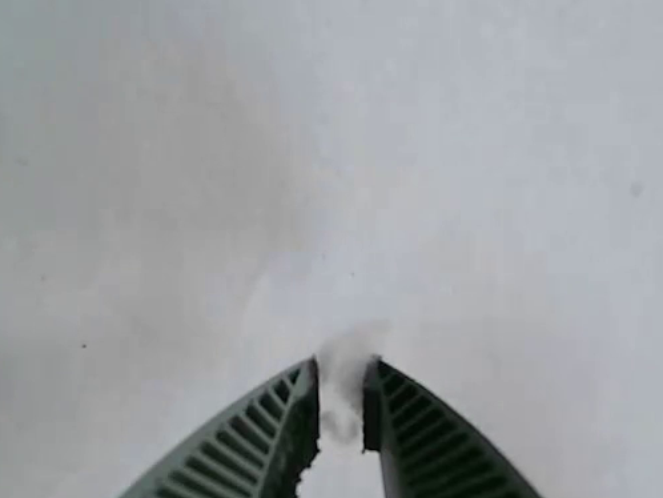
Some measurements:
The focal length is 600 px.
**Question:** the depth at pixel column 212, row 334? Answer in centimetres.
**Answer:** Maybe 15.9 centimetres.

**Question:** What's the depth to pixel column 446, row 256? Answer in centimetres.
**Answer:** I'd say 17.1 centimetres.

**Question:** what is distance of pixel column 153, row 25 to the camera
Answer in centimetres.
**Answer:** About 16.1 centimetres.

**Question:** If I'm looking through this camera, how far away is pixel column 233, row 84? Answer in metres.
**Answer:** About 0.163 metres.

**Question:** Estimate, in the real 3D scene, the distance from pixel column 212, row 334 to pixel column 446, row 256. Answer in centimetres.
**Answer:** About 6.8 centimetres.

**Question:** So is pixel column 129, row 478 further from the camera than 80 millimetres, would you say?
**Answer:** yep

